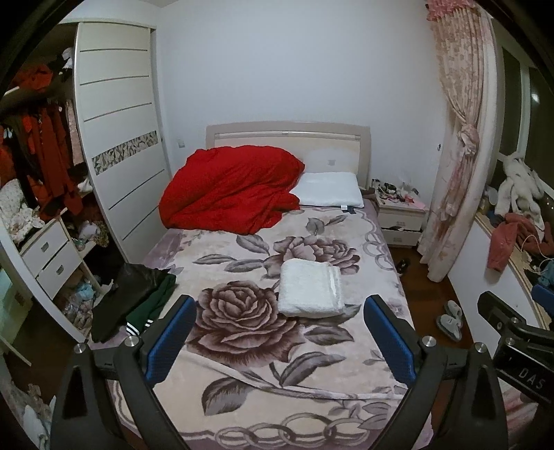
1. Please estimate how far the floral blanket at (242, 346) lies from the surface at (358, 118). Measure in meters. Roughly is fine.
1.93 m.
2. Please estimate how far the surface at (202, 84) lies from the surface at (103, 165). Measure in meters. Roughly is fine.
1.24 m.
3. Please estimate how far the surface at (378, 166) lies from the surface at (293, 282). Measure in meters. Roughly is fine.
1.54 m.
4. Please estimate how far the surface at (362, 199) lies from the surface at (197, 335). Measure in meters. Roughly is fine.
1.43 m.
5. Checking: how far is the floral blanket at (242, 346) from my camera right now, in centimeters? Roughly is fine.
76 cm.
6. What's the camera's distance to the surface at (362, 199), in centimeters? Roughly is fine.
155 cm.
